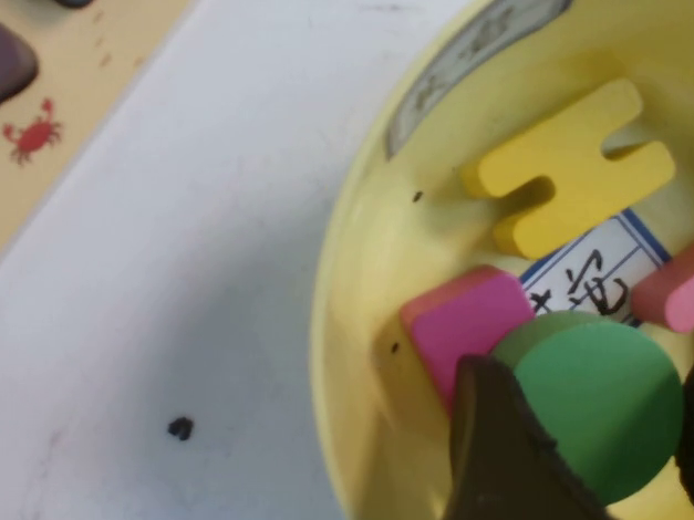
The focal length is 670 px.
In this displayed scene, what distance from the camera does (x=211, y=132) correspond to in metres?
0.142

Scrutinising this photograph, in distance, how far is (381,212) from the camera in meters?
0.128

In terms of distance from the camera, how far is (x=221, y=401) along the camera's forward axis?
0.476 feet

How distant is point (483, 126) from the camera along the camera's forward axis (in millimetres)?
128

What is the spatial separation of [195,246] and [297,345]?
0.030 m

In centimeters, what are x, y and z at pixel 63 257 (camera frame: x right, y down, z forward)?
(-5.9, -0.1, 14.1)

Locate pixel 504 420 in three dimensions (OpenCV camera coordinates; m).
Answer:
(0.021, 0.021, 0.089)

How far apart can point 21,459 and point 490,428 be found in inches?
4.16

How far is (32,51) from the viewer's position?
0.134m

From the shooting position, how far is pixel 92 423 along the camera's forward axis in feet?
0.472

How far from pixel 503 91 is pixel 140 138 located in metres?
0.074

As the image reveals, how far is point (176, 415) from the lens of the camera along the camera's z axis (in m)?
0.145

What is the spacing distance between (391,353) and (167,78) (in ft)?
0.239

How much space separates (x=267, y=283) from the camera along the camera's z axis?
14.4 centimetres

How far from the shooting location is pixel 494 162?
12.3 centimetres

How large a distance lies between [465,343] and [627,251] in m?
0.044

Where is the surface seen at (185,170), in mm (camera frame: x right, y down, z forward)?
(-34, -19, 142)
